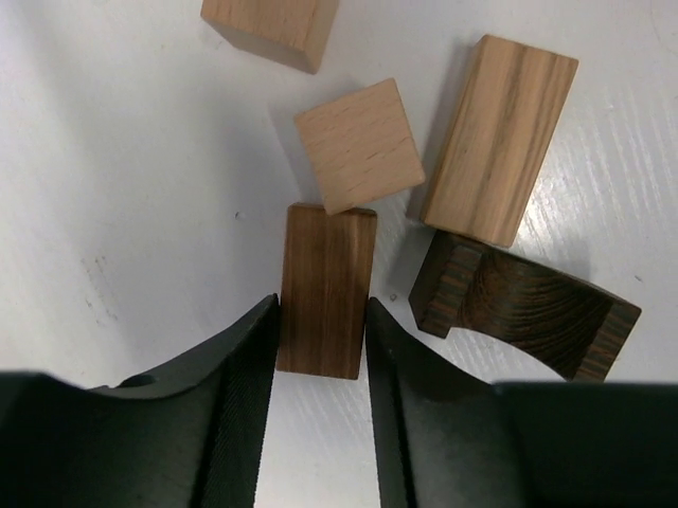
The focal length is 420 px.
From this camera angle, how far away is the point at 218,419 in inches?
2.95

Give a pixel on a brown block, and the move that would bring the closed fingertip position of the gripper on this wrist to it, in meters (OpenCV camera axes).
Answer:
[325,291], offset (0.002, -0.006, -0.013)

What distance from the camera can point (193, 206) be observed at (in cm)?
15.0

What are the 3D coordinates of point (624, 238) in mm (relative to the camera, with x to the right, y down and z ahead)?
(100, -6, 143)

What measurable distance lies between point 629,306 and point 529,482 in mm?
113

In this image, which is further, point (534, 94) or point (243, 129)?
point (243, 129)

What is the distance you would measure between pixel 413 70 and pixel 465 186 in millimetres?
43

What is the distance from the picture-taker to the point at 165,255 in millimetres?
155

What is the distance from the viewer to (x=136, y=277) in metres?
0.157

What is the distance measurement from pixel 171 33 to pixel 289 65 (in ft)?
0.137

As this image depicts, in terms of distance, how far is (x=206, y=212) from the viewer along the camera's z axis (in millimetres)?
150

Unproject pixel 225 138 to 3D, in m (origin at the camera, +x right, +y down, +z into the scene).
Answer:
(-0.039, -0.041, 0.144)

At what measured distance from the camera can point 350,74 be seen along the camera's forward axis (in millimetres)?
137

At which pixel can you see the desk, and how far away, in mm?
(127, 191), 150 mm

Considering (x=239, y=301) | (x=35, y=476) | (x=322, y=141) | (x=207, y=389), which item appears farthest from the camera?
(x=239, y=301)

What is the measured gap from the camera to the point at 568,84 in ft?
0.393

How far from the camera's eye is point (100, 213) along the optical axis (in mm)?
153

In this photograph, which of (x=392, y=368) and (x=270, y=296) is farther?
(x=270, y=296)

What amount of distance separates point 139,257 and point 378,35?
11.6 cm
